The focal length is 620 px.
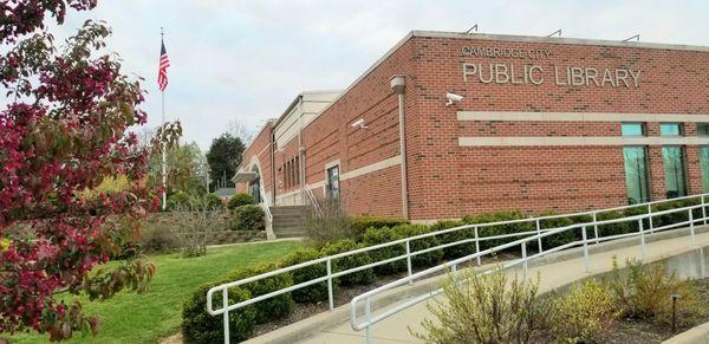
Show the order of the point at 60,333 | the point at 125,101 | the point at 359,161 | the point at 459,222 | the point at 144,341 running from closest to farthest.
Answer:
1. the point at 60,333
2. the point at 125,101
3. the point at 144,341
4. the point at 459,222
5. the point at 359,161

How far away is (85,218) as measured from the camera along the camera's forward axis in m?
3.29

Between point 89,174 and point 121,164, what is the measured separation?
45cm

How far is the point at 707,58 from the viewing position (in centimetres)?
1783

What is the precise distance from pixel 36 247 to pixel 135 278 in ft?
1.88

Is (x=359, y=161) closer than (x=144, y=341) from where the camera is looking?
No

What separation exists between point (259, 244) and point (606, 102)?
36.2 feet

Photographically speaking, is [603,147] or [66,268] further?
[603,147]

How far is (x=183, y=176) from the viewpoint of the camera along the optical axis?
139 inches

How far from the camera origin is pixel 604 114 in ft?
53.8

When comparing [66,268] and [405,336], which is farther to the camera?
[405,336]

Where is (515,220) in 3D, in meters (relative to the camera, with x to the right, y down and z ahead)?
(3.30, 0.99, 12.69)

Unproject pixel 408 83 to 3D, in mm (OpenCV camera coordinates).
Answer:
(1335, -2200, 15414)

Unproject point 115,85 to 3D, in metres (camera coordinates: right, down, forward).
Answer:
(-1.43, -0.51, 3.70)

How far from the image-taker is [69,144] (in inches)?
104

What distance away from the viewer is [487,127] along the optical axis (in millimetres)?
15438

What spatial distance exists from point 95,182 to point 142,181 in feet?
2.08

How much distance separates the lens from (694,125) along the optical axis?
57.6 ft

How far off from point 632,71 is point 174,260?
1322 cm

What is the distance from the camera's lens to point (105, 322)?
30.5ft

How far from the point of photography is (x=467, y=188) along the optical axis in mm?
15125

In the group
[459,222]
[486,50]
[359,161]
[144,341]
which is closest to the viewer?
[144,341]

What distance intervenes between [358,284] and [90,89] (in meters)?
6.94
